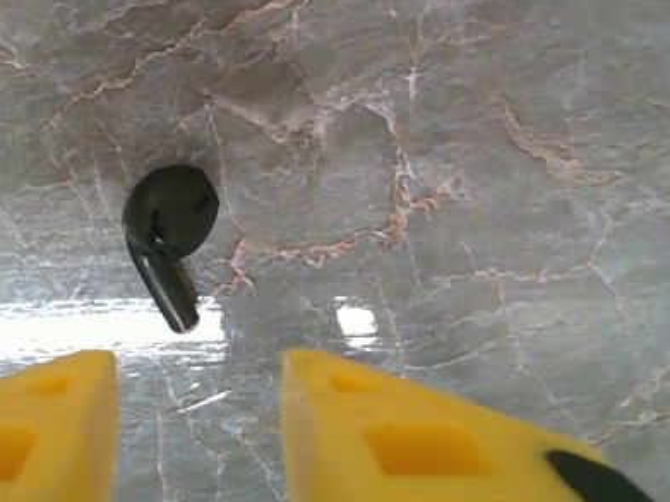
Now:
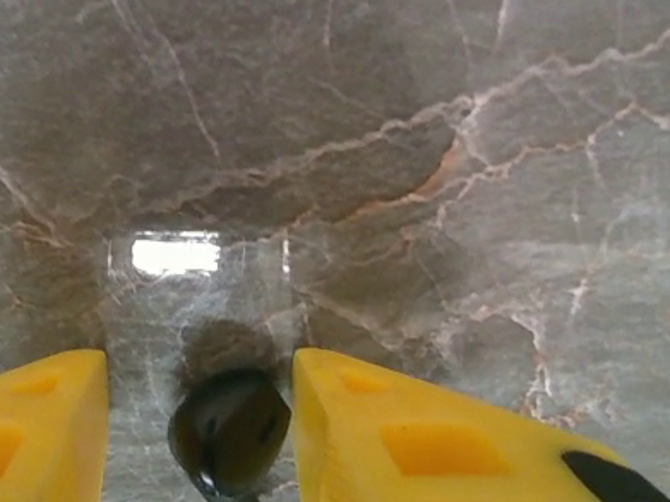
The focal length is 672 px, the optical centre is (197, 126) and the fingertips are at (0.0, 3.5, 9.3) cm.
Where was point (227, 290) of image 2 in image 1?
[148, 97]
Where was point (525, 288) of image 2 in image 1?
[371, 78]
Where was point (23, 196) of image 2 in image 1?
out of view
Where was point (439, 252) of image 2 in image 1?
[300, 51]
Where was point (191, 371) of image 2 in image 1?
[129, 175]
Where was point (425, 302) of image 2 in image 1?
[299, 96]
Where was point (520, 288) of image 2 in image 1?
[367, 79]
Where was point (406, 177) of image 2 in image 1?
out of view
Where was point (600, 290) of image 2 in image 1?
[427, 76]
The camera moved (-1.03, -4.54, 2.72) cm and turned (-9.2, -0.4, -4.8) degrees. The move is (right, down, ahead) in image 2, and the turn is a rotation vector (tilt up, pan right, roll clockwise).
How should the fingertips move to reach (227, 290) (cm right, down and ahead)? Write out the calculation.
Match in image 1: (148, 97)
Lens distortion: small
Without the rotation = (148, 97) rotated by (9.2, 0.4, 4.8) degrees = (159, -17)
Shift in y = -17 − 290 = -307 px
Pixels from centre = -17 − 126 = -143 px
Depth = (focal length × move down − pixels from centre × move ahead) ÷ shift = (672 × (-4.54) − (-143) × 2.72) ÷ (-307) = (-3050.88 − (-388.96)) ÷ (-307) = -2661.92 ÷ (-307) = 8.7 cm
Right of the camera = (x − centre x) × depth ÷ focal length = (227 − 197) × 8.7 ÷ 672 = 0.4 cm
Down from the camera = (y − centre y) × depth ÷ focal length = (290 − 126) × 8.7 ÷ 672 = 2.1 cm
Offset = (right, down, depth) − fingertips = (0.4, 2.1, 8.7) − (0.0, 3.5, 9.3) = (0.4, -1.4, -0.6) cm
Between the fingers? maybe
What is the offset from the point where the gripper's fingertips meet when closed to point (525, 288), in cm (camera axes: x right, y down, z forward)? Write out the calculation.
Match in image 1: (371, 78)
Lens distortion: small
Without the rotation = (371, 78) rotated by (9.2, 0.4, 4.8) degrees = (388, -17)
Shift in y = -17 − 288 = -305 px
Pixels from centre = -17 − 126 = -143 px
Depth = (focal length × move down − pixels from centre × move ahead) ÷ shift = (672 × (-4.54) − (-143) × 2.72) ÷ (-305) = (-3050.88 − (-388.96)) ÷ (-305) = -2661.92 ÷ (-305) = 8.7 cm
Right of the camera = (x − centre x) × depth ÷ focal length = (525 − 197) × 8.7 ÷ 672 = 4.2 cm
Down from the camera = (y − centre y) × depth ÷ focal length = (288 − 126) × 8.7 ÷ 672 = 2.1 cm
Offset = (right, down, depth) − fingertips = (4.2, 2.1, 8.7) − (0.0, 3.5, 9.3) = (4.2, -1.4, -0.6) cm
Between the fingers? maybe
